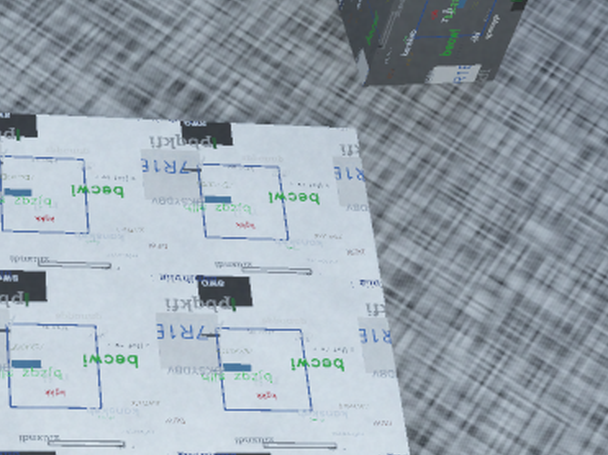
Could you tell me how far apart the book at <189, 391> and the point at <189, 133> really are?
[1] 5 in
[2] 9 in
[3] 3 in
[1]
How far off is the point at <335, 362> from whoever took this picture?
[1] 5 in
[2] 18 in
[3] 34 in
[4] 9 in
[3]
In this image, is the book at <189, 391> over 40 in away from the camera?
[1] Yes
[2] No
[2]
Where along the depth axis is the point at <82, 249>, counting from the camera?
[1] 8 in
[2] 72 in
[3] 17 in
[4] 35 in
[4]
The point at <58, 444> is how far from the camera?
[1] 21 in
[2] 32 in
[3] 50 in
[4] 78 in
[2]
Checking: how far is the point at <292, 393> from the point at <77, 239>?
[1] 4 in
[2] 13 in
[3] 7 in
[1]
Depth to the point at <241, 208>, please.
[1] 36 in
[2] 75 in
[1]
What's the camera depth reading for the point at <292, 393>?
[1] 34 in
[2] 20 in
[1]
